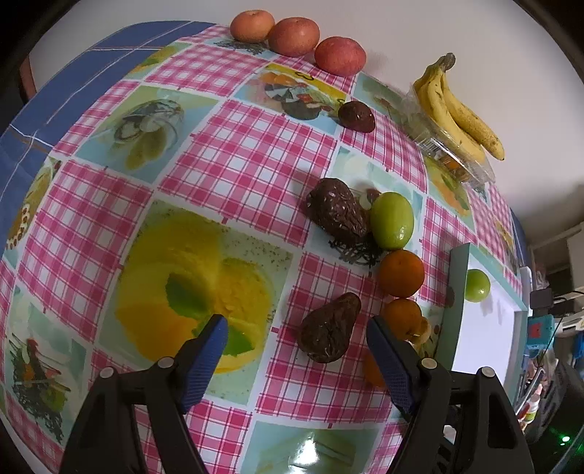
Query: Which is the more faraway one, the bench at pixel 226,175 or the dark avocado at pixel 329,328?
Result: The bench is further away.
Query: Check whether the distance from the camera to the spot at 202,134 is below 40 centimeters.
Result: yes
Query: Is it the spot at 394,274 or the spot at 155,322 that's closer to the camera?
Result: It looks like the spot at 155,322 is nearer.
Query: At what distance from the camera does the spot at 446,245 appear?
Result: I'd estimate 22.2 centimeters.
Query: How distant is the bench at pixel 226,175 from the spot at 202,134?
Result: About 5.0 centimeters, straight-line.
